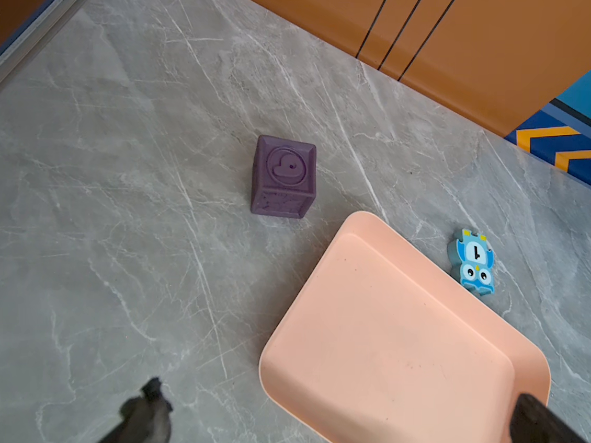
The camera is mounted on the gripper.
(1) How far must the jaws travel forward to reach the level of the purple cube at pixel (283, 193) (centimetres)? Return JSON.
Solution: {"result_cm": 23.4}
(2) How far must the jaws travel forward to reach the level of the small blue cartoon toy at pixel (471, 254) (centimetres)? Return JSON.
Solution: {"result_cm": 29.0}
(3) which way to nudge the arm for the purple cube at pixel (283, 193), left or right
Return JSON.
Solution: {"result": "left"}
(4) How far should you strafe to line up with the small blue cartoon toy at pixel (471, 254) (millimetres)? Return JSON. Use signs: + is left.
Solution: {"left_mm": -151}
